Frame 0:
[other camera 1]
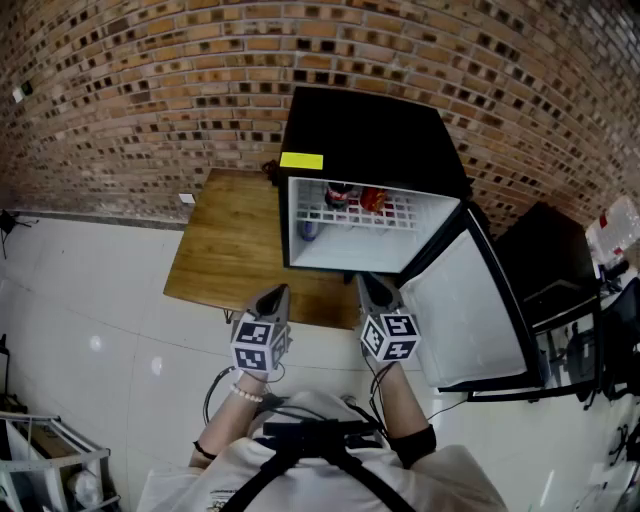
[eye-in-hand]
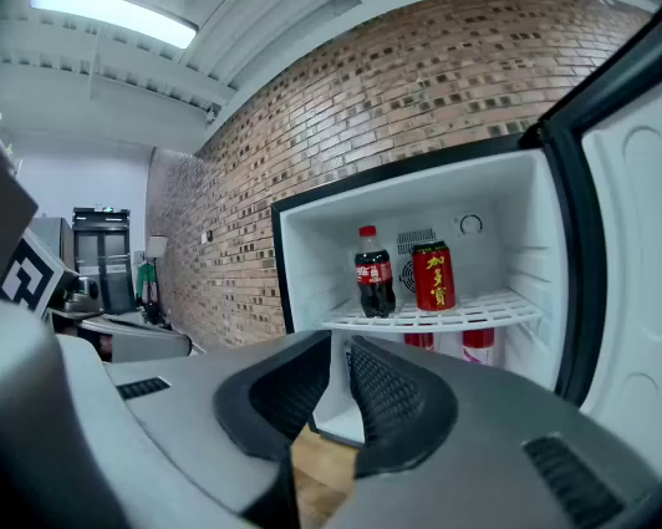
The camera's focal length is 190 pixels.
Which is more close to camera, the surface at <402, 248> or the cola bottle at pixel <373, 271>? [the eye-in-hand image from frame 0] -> The cola bottle at pixel <373, 271> is the nearer one.
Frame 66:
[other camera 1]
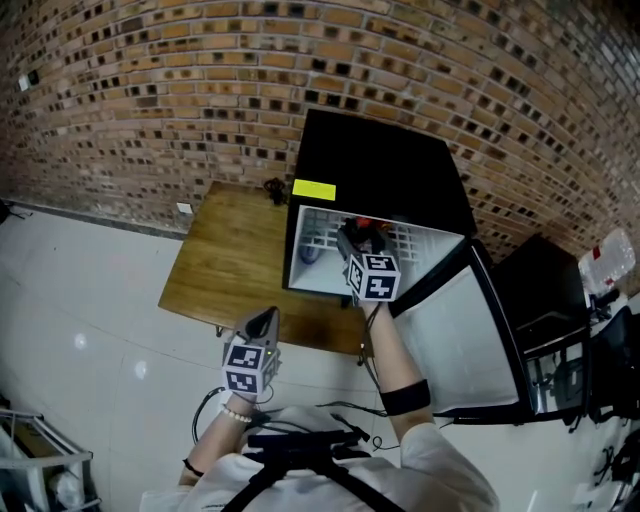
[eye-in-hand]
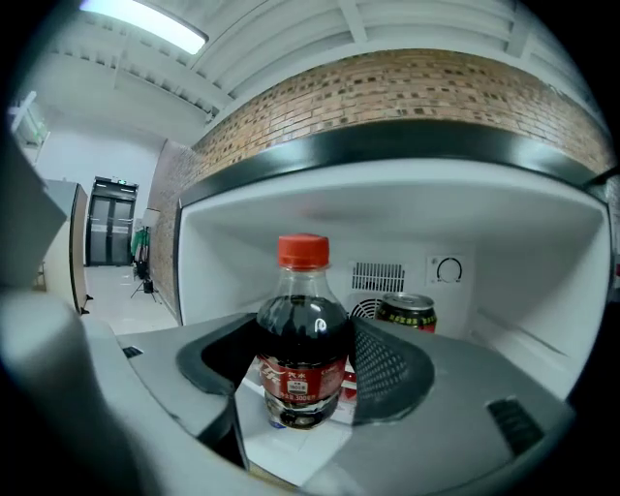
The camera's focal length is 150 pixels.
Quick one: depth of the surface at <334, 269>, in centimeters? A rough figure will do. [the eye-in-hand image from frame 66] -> Depth: 27 cm.
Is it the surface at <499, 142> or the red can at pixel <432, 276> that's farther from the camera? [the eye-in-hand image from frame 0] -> I'd go with the red can at pixel <432, 276>.
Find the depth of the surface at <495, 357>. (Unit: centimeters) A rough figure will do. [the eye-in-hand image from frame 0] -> 28 cm from the camera.
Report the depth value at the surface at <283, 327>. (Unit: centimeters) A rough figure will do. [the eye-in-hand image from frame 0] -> Roughly 114 cm.
